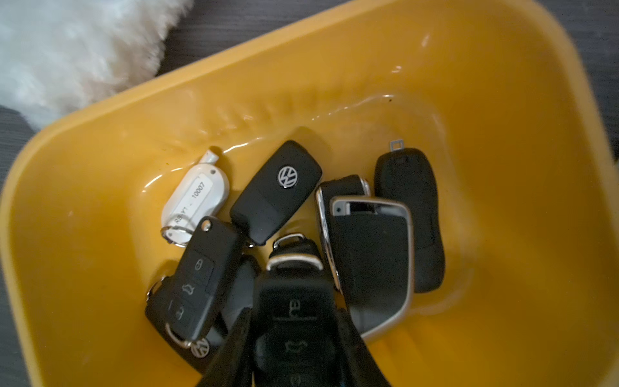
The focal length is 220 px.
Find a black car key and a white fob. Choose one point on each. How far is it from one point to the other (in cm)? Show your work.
Black car key: pixel (295, 345), depth ≈ 6.9 cm
White fob: pixel (196, 198), depth ≈ 13.4 cm
Offset in the image plane ≈ 7.6 cm
Depth offset = 13.4 - 6.9 = 6.5 cm
Distance = √(offset in the image plane² + depth offset²) = √(7.6² + 6.5²) = 10.0 cm
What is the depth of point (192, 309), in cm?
12.2
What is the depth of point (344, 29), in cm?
8.2
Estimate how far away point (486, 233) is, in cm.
12.7
